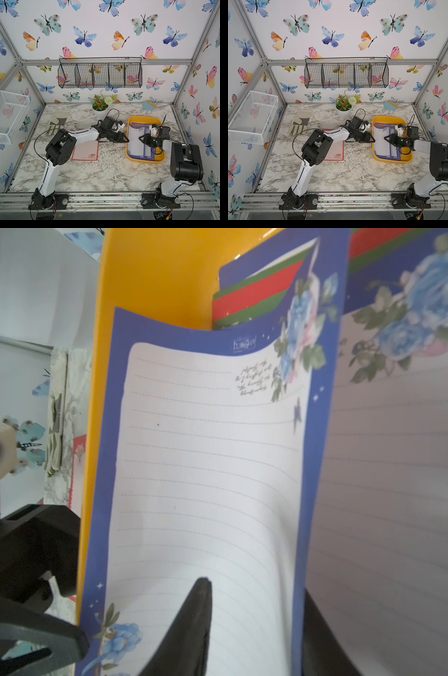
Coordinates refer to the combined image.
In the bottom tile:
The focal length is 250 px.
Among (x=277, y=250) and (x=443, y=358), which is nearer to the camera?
(x=443, y=358)

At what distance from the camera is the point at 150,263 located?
0.468ft

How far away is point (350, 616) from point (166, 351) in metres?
0.143

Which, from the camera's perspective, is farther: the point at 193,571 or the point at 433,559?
the point at 193,571

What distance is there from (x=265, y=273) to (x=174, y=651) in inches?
6.09

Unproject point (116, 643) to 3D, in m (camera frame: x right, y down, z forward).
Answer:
(-0.052, 0.087, 0.126)

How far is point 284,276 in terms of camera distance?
0.403 ft

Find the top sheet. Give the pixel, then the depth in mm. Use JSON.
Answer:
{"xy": [209, 480], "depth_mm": 140}

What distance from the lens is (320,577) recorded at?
0.339 ft

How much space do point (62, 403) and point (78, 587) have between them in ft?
1.740

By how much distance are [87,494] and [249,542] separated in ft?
0.272

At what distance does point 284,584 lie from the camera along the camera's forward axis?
105 mm

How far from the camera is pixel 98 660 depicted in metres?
0.125

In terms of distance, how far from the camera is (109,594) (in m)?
0.126

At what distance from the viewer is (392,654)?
0.083 m

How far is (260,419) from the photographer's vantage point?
12.7cm

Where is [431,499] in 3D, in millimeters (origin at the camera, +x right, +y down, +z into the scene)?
(66, 14, 75)

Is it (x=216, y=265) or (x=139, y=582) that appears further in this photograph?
(x=216, y=265)
